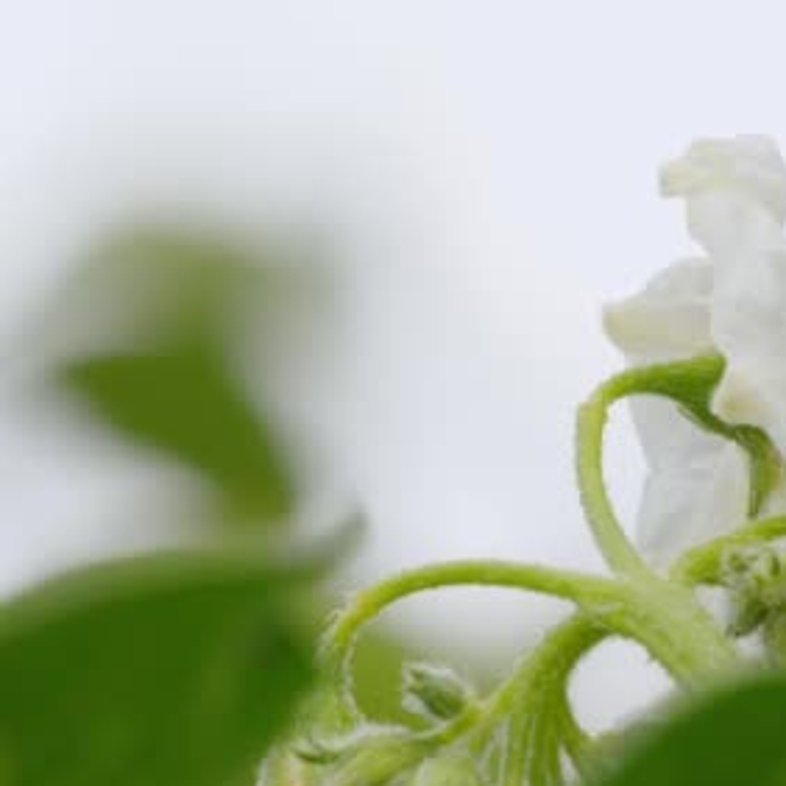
Can you tell how far the hairy stem seen at [773, 530] is from the camera? Give it in cm.
Answer:
22.7 cm
From the curved stem seen at [455, 575], how far is the point at [246, 720]? Give it in cm.
Answer:
5.6 cm
distance from camera to the curved stem seen at [455, 575]? Give it in cm.
Answer:
21.6 cm
Which is at less depth: the point at [137, 734] or the point at [391, 779]?
Answer:
the point at [137, 734]
what depth is the white flower at
Give it in cm.
Answer:
23.2 cm
Let me know the depth of the point at [85, 681]. Give it in cm.
Answer:
15.5 cm
If I'm looking through this camera, how far away is the point at [246, 720]? Give it in cm.
Answer:
15.9 cm
Now find how far the hairy stem seen at [773, 530] is from the white flower seen at [734, 327]. Give it in cm.
Answer:
1.3 cm
